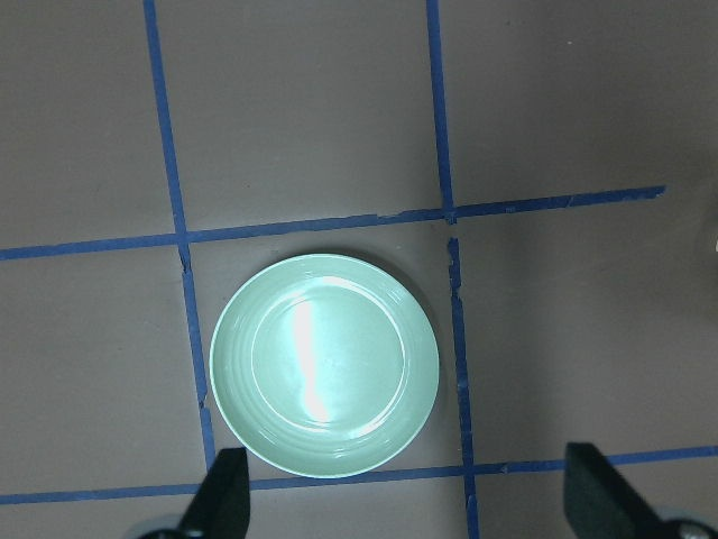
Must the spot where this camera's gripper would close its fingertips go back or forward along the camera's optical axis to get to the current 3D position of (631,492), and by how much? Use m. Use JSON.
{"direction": "back", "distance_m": 0.041}

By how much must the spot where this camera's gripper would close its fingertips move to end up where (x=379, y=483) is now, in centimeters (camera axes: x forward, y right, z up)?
(33.8, 0.3, -14.8)

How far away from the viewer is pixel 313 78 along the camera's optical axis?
0.453 meters

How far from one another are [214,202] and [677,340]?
0.438 metres

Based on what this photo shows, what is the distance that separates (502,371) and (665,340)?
0.492 ft

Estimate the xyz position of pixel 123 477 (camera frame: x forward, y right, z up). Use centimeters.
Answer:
(50.7, -23.5, -20.5)

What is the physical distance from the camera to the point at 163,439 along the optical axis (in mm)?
501

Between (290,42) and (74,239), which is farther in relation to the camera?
(74,239)

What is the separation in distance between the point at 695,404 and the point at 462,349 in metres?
0.221

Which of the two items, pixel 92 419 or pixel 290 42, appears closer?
pixel 290 42

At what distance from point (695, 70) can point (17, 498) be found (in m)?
0.748

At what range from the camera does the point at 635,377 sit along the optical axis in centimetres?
47.6

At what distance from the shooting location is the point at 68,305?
1.598 ft

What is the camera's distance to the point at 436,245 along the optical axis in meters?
0.467

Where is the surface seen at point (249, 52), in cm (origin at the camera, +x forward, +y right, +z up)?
(45.2, -10.0, 18.8)

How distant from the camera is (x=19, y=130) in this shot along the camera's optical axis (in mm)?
468

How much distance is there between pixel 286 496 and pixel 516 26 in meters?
0.478

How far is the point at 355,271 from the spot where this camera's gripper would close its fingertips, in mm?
312

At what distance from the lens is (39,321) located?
490 millimetres

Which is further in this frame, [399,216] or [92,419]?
[92,419]

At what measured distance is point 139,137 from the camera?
0.465 m

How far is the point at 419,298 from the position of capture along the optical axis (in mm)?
474

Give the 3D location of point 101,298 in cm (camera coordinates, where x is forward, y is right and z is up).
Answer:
(48.5, -24.5, -2.8)

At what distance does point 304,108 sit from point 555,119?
21.9cm

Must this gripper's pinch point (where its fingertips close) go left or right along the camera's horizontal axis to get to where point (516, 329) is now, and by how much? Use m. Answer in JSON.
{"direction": "right", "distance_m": 0.128}
